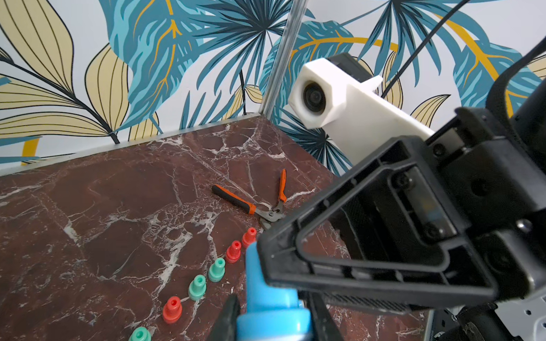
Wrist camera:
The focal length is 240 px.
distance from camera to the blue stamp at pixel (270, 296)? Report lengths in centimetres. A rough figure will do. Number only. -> 8
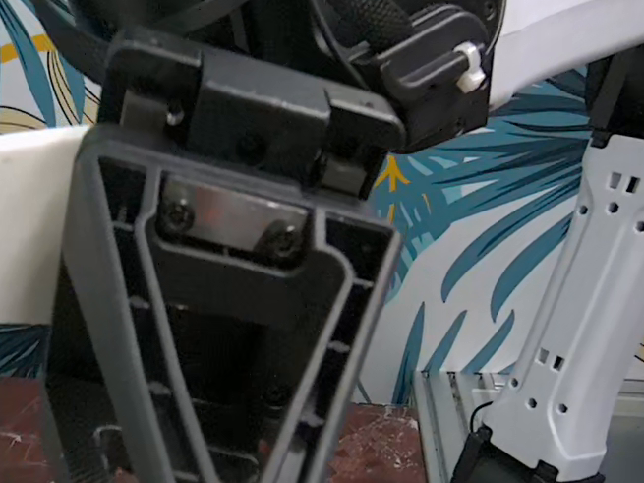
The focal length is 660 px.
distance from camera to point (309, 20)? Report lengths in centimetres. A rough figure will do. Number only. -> 23
